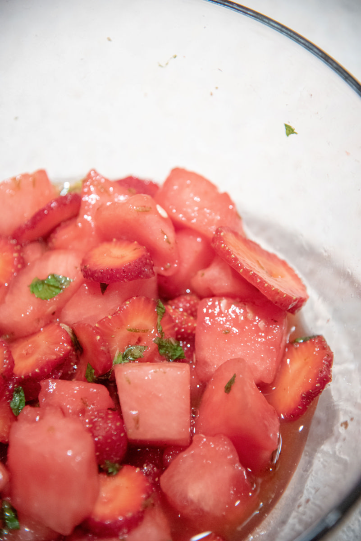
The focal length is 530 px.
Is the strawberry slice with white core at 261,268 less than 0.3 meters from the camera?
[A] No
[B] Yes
[B]
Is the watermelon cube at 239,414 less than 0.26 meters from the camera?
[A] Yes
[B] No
[A]
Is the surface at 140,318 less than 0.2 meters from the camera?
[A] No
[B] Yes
[B]
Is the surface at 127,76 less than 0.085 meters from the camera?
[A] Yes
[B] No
[B]
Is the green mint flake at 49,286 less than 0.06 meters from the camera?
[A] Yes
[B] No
[B]
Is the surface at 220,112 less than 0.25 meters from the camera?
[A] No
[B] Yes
[B]
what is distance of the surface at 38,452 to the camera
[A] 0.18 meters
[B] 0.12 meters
[B]
